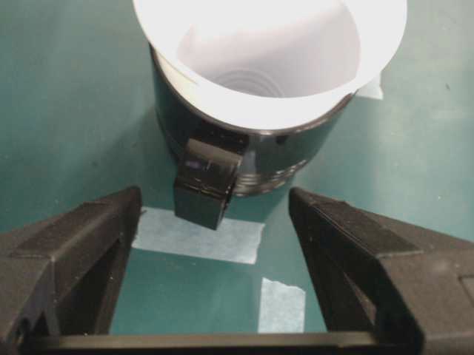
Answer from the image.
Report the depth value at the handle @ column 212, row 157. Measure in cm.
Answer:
~13.5 cm
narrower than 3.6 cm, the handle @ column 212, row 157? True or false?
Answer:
True
